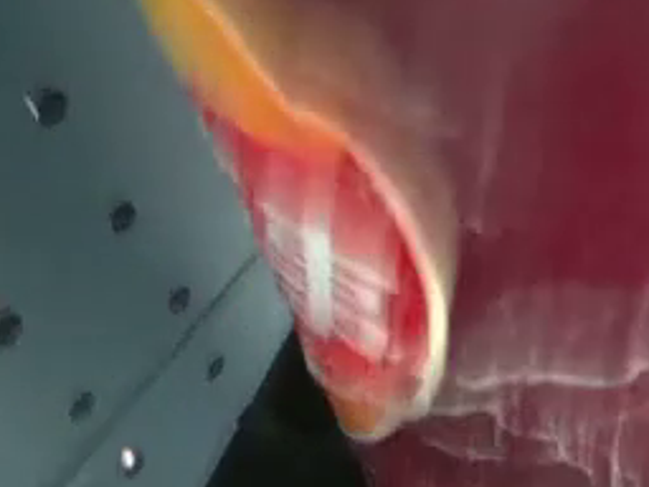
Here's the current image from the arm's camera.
> Based on this photo, what's the distance between the surface at <166, 265> and the surface at <67, 74>, in inches?
1.7 inches
> Between the surface at <173, 173> and the surface at <67, 74>, which is further from where the shot was taken?
the surface at <173, 173>
> Which is at a greater distance from the camera, the surface at <8, 467> or the surface at <206, 272>?
the surface at <206, 272>
